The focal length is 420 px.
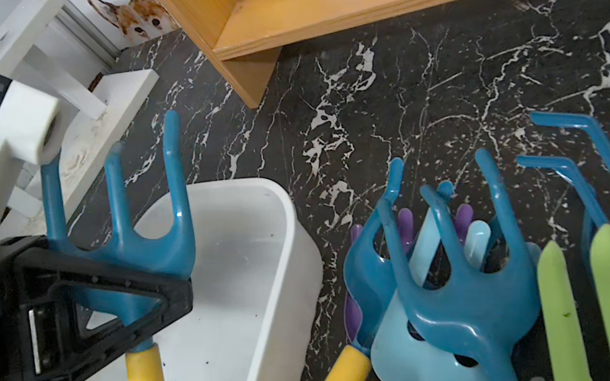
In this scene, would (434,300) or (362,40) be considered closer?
(434,300)

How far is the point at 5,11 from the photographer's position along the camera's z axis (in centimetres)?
68.7

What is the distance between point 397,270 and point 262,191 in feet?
0.367

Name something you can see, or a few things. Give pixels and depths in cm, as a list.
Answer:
- rake [138, 262]: 24.0 cm

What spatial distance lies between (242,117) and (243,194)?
177 mm

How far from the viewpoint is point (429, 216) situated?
0.274 meters

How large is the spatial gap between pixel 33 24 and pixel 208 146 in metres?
0.263

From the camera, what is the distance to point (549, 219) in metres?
0.252

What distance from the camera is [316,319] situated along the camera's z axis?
303 millimetres

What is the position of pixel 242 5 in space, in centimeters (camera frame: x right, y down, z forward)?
(-6.4, -17.7, 43.4)

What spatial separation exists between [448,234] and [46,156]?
22.8 centimetres

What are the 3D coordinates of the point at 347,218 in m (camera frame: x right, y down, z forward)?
(0.033, 0.021, 0.332)

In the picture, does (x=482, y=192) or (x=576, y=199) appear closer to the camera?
(x=576, y=199)

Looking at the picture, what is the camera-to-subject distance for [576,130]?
27.1cm

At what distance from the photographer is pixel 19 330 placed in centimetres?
19.9

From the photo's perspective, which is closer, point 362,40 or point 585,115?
point 585,115

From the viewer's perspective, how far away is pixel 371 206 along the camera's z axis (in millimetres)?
326

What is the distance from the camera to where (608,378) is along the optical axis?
0.657 feet
